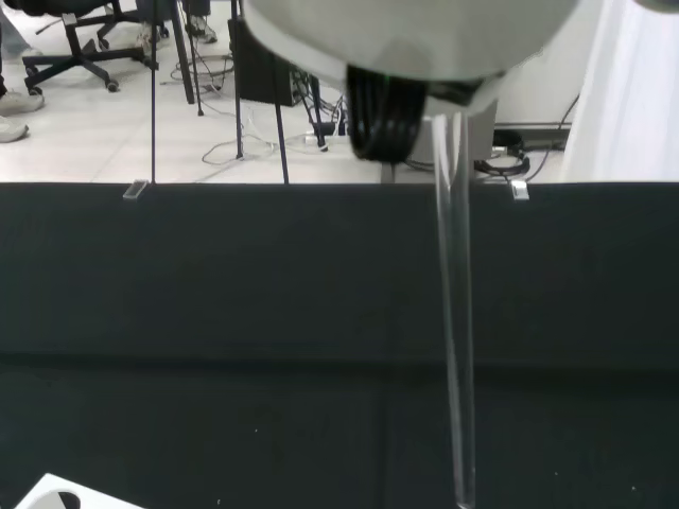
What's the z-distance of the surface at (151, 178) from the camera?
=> about 251 cm
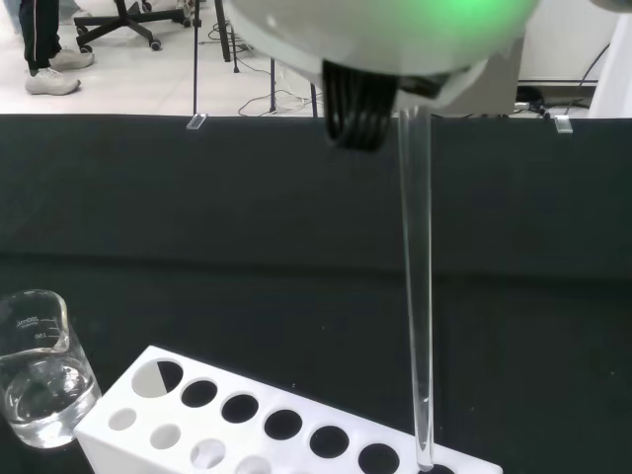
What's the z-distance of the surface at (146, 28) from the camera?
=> about 370 cm
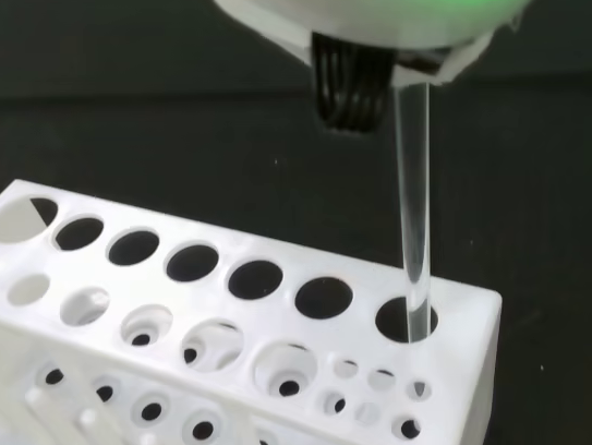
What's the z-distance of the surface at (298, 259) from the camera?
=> about 26 cm
